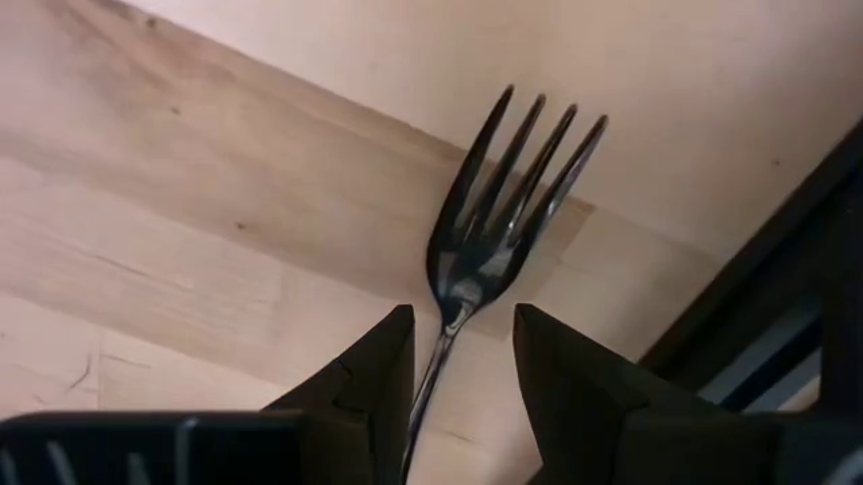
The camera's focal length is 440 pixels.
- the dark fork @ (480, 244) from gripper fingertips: 0.8 in.
